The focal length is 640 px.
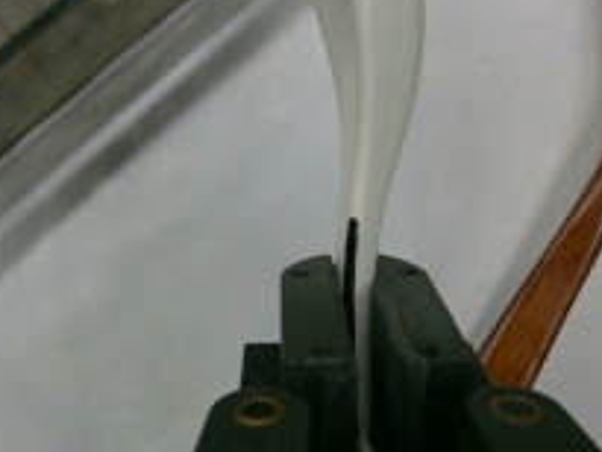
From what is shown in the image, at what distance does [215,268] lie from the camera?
0.506 ft

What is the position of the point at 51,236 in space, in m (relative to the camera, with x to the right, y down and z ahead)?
(-0.061, 0.003, 0.156)

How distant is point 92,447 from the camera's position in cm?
14.4

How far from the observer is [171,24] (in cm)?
16.9

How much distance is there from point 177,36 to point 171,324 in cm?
7.5

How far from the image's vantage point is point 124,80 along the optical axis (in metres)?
0.166

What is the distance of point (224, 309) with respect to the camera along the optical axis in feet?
0.498

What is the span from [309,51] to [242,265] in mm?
59

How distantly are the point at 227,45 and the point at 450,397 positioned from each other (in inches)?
4.81

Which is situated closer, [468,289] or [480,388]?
[480,388]

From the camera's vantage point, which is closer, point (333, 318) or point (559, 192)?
point (333, 318)

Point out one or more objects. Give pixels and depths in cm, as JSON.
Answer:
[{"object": "white spoon", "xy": [377, 74], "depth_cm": 7.7}]

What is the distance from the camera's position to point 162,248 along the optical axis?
0.155m

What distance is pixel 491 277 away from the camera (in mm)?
155

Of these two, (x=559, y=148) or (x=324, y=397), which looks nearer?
(x=324, y=397)

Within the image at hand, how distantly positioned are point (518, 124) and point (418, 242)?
41mm

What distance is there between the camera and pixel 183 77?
0.166m

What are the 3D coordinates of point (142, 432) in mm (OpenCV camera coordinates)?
(-37, 48, 145)
